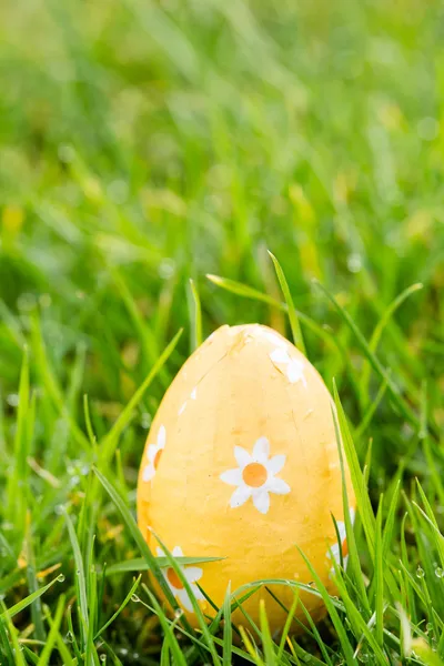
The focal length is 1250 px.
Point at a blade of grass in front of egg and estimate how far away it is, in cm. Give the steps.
Pixel: (345, 502)
Edge pixels: (334, 384), (367, 611)
Size in pixels = √((367 - 334)² + (611 - 384)²) = 229 px
Physical size ≈ 4.4 cm
Distance from the camera = focal length × physical size / size in pixels = 1250 × 4.4 / 229 = 24.0 cm
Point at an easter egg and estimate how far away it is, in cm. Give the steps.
Pixel: (246, 475)
Edge pixels: (238, 326), (253, 619)
Size in pixels = √((253 - 238)² + (619 - 326)²) = 293 px
Physical size ≈ 5.9 cm
Distance from the camera = focal length × physical size / size in pixels = 1250 × 5.9 / 293 = 25.2 cm
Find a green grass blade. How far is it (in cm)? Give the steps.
Pixel: (290, 306)
Edge pixels: (269, 251), (304, 355)
Size in pixels = √((304 - 269)² + (355 - 251)²) = 110 px
Physical size ≈ 2.4 cm
Distance from the camera = focal length × physical size / size in pixels = 1250 × 2.4 / 110 = 27.3 cm
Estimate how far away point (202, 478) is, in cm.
24.9
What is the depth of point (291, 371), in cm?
25.5
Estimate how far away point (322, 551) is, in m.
0.25
